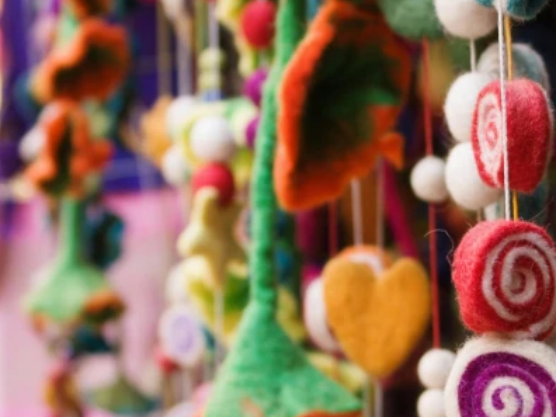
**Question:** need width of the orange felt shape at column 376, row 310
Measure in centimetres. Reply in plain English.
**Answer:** That'd be about 4cm.

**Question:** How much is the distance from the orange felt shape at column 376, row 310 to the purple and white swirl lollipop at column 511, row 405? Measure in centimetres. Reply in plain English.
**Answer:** About 18cm apart.

